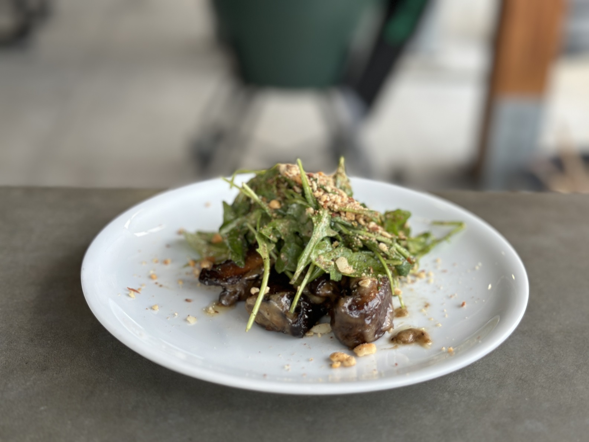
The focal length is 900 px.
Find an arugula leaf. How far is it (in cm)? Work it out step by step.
Location: (265, 259)
Edges: (246, 330), (264, 237)
Size in the image = sqrt((264 - 246)**2 + (330 - 237)**2) = 95 px
True size ~ 5.6 cm
Depth = focal length * true size / size in the image = 900 * 5.6 / 95 = 53.1 cm
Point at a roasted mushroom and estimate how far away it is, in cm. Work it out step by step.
Location: (363, 311)
Edges: (342, 343), (385, 277)
Size in the image = sqrt((385 - 342)**2 + (343 - 277)**2) = 79 px
True size ~ 4.4 cm
Depth = focal length * true size / size in the image = 900 * 4.4 / 79 = 50.1 cm
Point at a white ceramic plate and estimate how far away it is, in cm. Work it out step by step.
Location: (279, 352)
Edges: (85, 291), (523, 309)
Size in the image = sqrt((523 - 85)**2 + (309 - 291)**2) = 438 px
True size ~ 25.5 cm
Depth = focal length * true size / size in the image = 900 * 25.5 / 438 = 52.4 cm
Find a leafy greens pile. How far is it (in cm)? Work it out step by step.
Location: (314, 231)
Edges: (184, 233), (458, 231)
Size in the image = sqrt((458 - 184)**2 + (233 - 231)**2) = 274 px
True size ~ 16.7 cm
Depth = focal length * true size / size in the image = 900 * 16.7 / 274 = 54.9 cm
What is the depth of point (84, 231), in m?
0.65
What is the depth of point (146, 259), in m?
0.57
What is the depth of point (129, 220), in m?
0.59
